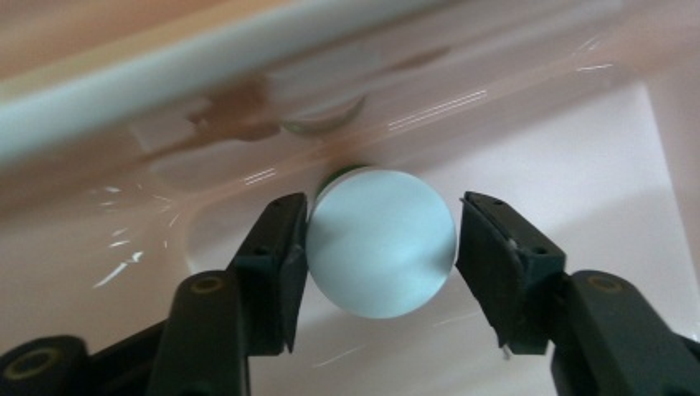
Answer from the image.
> Which one's further back, the point at x=550, y=20 or the pale blue round disc @ x=380, y=248?
point at x=550, y=20
> what depth is the box floor @ x=578, y=165 at
[centimeters] Number only.
15.1
> The point at x=402, y=266 or the point at x=53, y=238: which one is nearer the camera?
point at x=402, y=266
> Is the camera closer to the point at x=378, y=96 than to the point at x=367, y=215?
No
> Estimate depth: the point at x=169, y=20. [centimeters] Number only.
13.3
> Looking at this photo, what's the depth of the point at x=362, y=278 in centimeters? Number only.
9.2
> If I drew a straight line from the pale blue round disc @ x=380, y=248 to the point at x=550, y=20, how long would it be in centimeters? Number only.
11.7
